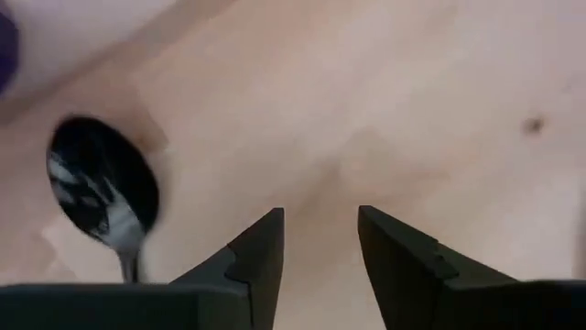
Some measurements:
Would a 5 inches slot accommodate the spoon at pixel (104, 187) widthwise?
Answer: Yep
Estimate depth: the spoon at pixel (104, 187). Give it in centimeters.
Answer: 11.4 centimeters
